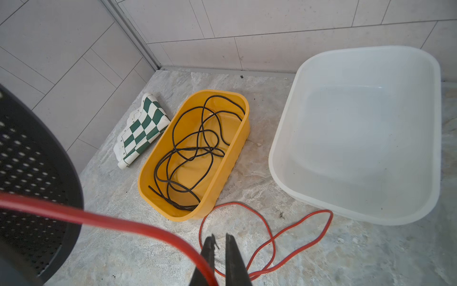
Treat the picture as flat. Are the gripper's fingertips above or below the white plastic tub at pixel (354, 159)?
In the picture, the gripper's fingertips are below the white plastic tub at pixel (354, 159).

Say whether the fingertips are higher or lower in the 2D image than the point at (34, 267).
In the 2D image, the fingertips appear higher than the point at (34, 267).

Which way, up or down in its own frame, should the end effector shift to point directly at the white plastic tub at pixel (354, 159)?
To aim directly at the white plastic tub at pixel (354, 159), the end effector must shift, in its own frame, down.

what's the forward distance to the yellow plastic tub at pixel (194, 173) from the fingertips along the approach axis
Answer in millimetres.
229 mm more.

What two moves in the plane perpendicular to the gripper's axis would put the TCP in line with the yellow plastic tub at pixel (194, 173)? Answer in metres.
To center the yellow plastic tub at pixel (194, 173) on the tool axis, the gripper moves 0.052 m left and 0.103 m down.

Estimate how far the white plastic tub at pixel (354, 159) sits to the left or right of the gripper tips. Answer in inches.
Best guess: 8.2 in right.

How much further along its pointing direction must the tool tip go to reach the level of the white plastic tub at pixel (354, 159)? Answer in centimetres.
Approximately 15.2 cm.

